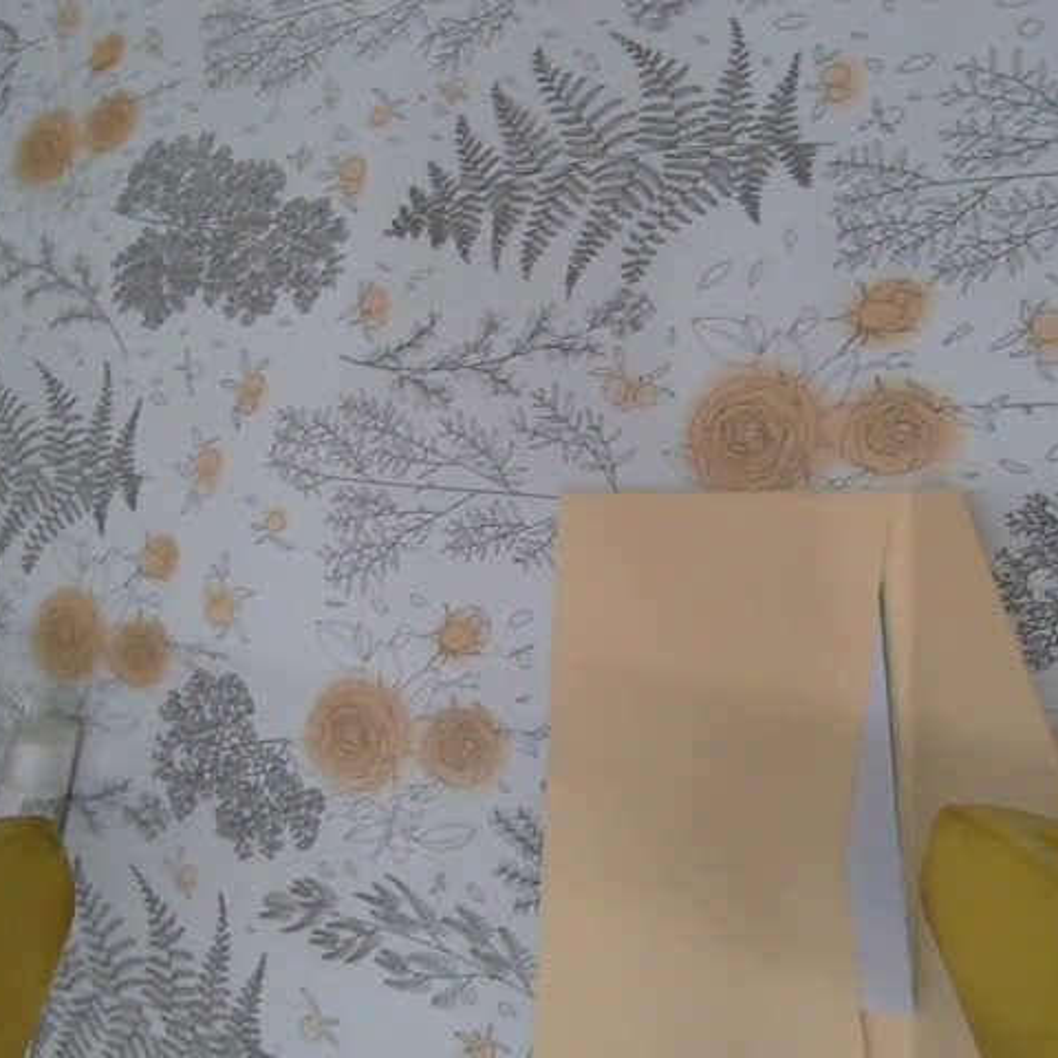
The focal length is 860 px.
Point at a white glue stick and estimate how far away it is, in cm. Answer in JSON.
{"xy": [36, 772], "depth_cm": 33.8}
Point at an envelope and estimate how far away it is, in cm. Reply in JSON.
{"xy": [713, 616], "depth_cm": 27.3}
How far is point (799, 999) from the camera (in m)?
0.248
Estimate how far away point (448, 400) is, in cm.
31.9
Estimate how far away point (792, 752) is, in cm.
25.9
